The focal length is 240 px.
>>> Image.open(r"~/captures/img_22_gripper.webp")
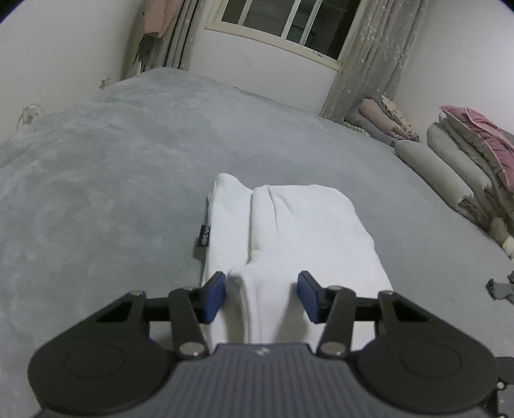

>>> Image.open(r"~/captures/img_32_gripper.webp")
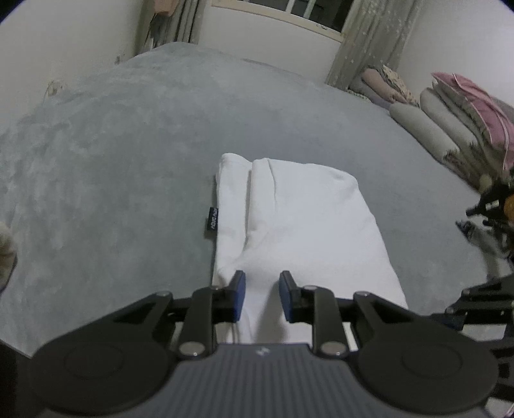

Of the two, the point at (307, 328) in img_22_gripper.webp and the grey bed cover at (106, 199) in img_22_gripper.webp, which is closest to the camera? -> The point at (307, 328) in img_22_gripper.webp is in front.
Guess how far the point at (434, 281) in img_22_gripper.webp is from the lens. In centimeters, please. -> Close to 29.8 cm.
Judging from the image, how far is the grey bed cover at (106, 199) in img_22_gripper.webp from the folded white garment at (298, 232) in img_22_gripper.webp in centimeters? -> Estimated: 19.1 cm.
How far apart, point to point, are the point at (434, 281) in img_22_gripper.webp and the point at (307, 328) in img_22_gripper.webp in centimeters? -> My estimate is 29.6 cm.
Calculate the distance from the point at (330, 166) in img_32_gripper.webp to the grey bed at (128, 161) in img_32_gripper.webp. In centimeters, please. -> 30.8 cm or so.
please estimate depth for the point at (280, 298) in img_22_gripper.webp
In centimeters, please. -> Depth: 13.8 cm.
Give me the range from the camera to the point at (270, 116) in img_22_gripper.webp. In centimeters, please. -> The depth is 75.6 cm.
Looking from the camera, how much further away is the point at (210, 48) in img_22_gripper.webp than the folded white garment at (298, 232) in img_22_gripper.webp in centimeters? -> Approximately 161.5 cm.
